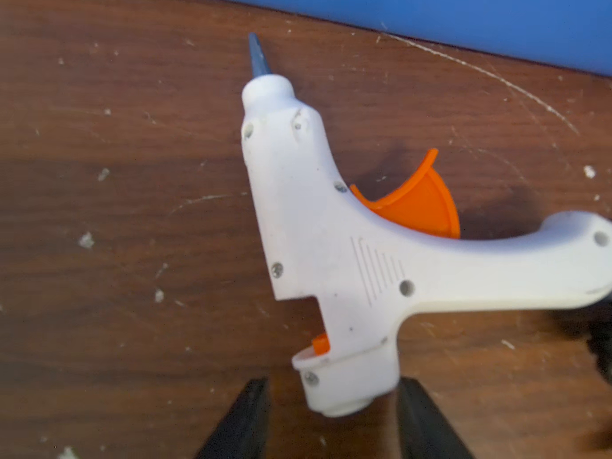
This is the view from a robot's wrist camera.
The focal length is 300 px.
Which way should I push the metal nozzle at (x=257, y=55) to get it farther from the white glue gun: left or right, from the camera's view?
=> left
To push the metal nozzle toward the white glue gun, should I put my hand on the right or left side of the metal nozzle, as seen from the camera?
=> left
